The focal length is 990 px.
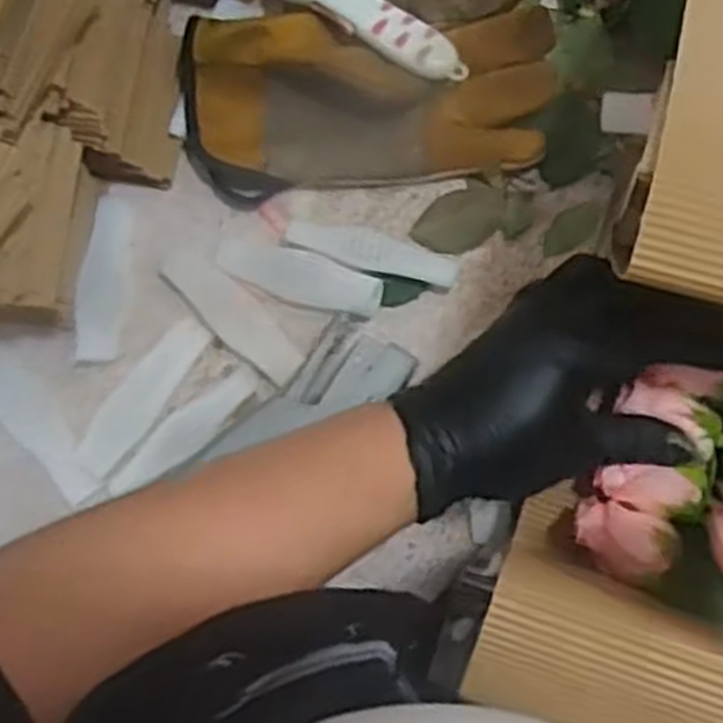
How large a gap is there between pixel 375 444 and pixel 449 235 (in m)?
0.178

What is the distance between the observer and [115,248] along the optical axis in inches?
21.10

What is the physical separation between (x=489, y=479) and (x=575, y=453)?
4.0 cm

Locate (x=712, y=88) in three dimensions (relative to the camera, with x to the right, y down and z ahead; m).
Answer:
(0.118, -0.091, 0.315)

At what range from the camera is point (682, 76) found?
31.6cm

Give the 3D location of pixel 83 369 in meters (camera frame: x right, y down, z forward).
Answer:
(-0.142, 0.003, 0.533)

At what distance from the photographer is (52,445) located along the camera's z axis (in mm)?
530

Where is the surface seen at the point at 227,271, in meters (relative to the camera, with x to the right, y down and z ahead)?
(-0.069, -0.047, 0.524)

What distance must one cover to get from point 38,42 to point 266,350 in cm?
18.1

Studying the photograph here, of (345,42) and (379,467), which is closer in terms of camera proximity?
(379,467)

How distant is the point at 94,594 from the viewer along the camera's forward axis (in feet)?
1.041

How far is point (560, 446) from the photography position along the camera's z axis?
0.398m

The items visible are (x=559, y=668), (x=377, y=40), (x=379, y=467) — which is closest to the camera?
(x=559, y=668)

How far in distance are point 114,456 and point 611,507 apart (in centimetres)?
25.3

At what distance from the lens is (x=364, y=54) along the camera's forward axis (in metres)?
0.506

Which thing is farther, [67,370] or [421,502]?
[67,370]

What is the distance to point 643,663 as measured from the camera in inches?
12.11

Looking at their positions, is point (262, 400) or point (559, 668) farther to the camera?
point (262, 400)

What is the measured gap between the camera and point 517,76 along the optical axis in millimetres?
500

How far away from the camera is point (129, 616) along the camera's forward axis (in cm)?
31.7

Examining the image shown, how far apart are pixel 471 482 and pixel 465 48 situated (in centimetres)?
24.0

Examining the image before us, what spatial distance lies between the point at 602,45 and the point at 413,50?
0.355 ft

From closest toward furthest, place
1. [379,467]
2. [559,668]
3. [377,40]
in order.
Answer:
[559,668] → [379,467] → [377,40]
